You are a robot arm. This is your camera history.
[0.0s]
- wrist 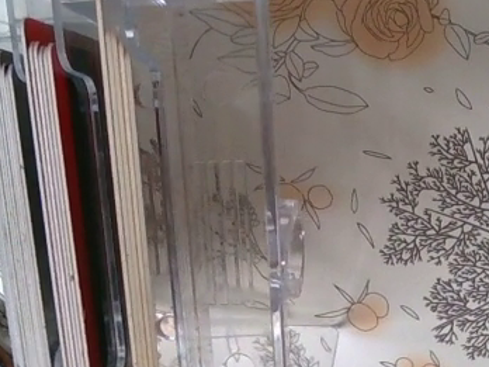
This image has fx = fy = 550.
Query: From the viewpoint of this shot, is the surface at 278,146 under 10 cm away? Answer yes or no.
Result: no
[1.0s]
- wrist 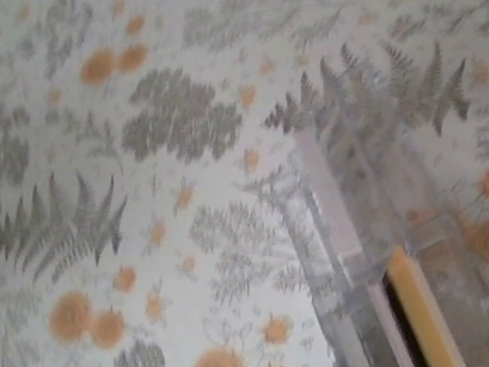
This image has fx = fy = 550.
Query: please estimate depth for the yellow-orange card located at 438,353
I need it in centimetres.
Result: 23.4
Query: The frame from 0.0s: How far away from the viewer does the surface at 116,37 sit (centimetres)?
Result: 11.4
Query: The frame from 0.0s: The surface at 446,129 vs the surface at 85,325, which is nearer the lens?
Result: surface at 85,325
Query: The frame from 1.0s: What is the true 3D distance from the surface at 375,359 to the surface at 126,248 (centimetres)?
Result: 24.6
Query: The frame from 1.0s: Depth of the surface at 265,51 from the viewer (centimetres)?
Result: 46.4
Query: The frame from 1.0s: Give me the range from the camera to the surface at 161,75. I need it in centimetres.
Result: 51.1
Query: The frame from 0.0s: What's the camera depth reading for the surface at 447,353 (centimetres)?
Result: 17.9
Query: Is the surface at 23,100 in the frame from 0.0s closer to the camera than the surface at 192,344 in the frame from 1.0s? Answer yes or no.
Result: yes
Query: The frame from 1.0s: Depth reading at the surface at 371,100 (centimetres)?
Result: 39.8
